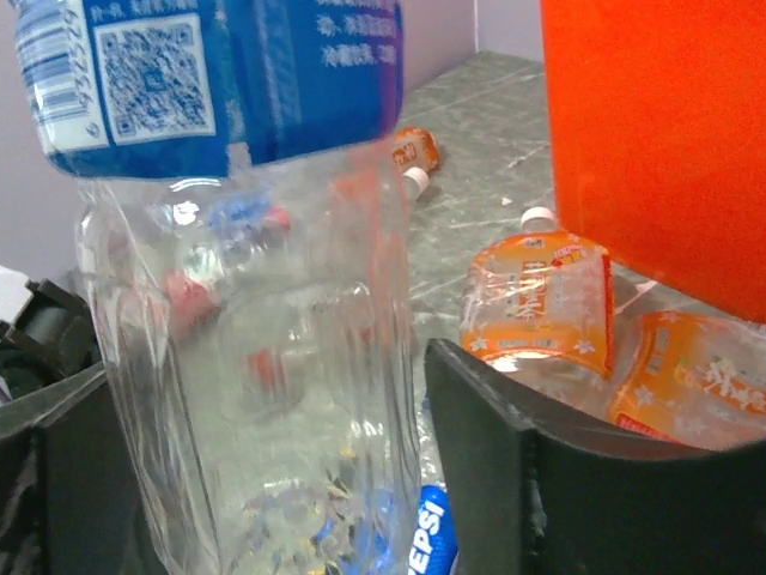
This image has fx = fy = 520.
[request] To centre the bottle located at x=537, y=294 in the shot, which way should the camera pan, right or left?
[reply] Right.
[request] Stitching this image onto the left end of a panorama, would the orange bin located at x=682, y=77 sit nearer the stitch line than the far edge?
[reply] Yes.
